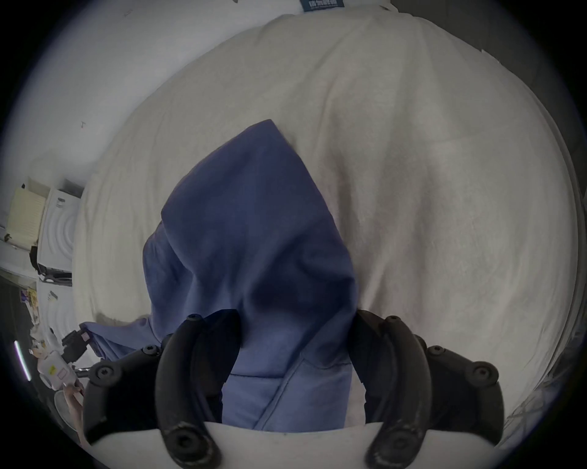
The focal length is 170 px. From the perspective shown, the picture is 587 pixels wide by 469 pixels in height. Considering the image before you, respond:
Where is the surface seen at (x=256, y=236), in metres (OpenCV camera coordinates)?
(-0.025, 0.001, 0.113)

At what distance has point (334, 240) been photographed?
0.102m

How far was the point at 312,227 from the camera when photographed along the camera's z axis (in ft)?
0.348

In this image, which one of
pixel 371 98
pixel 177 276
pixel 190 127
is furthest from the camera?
pixel 190 127

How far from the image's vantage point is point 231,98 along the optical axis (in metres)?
0.163

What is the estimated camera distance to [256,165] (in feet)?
0.385

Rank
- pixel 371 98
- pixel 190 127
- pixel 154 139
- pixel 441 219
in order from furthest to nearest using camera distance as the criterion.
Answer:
pixel 154 139, pixel 190 127, pixel 371 98, pixel 441 219

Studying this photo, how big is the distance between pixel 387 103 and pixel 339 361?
20.0cm

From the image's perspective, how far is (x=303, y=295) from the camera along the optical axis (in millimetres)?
105

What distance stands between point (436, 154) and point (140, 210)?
32.7 centimetres

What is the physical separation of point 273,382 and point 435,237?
152mm

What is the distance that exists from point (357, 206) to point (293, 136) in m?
0.073

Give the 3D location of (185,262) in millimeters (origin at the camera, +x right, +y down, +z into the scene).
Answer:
(-84, 21, 118)

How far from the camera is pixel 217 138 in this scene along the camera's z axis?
0.151 metres

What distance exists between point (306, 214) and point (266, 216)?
26 mm

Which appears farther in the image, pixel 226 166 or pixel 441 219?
pixel 226 166

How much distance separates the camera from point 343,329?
95mm

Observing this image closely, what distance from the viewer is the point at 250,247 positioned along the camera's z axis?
11.4 centimetres

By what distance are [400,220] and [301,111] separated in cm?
11.5

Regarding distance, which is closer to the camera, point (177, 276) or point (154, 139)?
point (177, 276)

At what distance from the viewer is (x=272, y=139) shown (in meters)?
0.119

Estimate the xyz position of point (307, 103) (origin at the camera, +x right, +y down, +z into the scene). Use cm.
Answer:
(1.2, -11.3, 12.3)

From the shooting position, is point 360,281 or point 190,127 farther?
point 190,127
